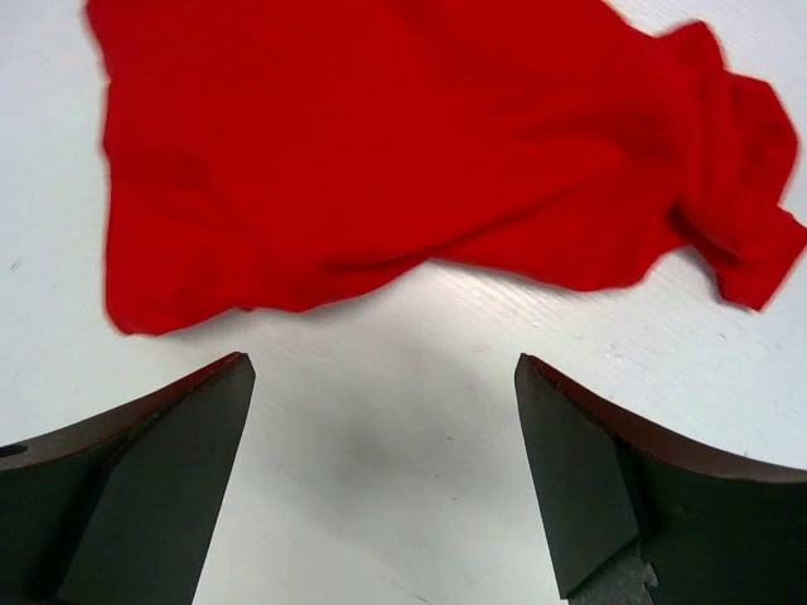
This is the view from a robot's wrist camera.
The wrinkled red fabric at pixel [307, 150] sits 12 cm from the gripper's fingertips.
